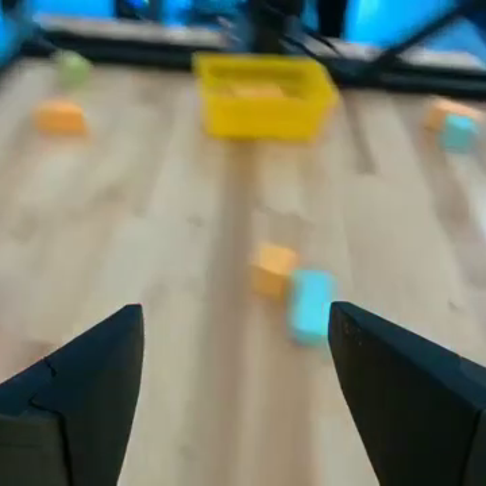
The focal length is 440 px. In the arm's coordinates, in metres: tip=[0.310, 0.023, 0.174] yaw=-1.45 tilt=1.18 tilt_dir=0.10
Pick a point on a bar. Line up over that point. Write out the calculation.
Bar: pixel (309, 304)
Going straight down, the gripper lands: below the picture
Gap right in the picture ~ 0.083 m
Gap up in the picture ~ 0.146 m
Picture right, in the arm's axes = (cos(yaw), sin(yaw)) = (cos(-1.45), sin(-1.45)) = (0.121, -0.993)
Picture up, in the arm's axes = (-sin(yaw), cos(yaw)) = (0.993, 0.121)
Move = gap right * picture right + gap up * picture up = 0.083 * (0.121, -0.993) + 0.146 * (0.993, 0.121) = (0.155, -0.065) m
Goal = tip + move = (0.310, 0.023) + (0.155, -0.065) = (0.465, -0.042) m
Distance to move = sqrt(0.155**2 + (-0.065)**2) = 0.168 m
Already lined up (within 0.02 m)? 0.168 >= 0.02, so no
